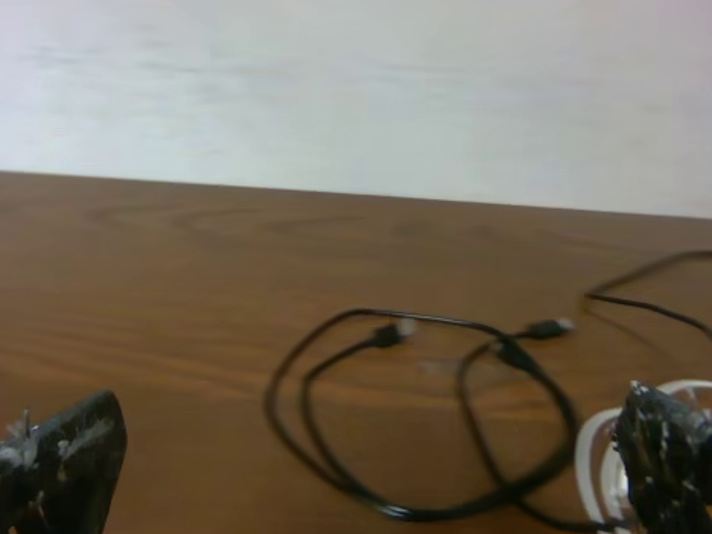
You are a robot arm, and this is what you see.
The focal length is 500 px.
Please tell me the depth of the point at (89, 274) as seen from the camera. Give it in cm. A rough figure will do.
about 45 cm

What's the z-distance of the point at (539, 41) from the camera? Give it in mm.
about 518 mm

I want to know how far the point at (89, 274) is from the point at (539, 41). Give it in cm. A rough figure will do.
about 51 cm

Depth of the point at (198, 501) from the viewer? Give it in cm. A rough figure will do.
about 27 cm

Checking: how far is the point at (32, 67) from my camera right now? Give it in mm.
about 568 mm

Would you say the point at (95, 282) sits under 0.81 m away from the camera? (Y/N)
Y

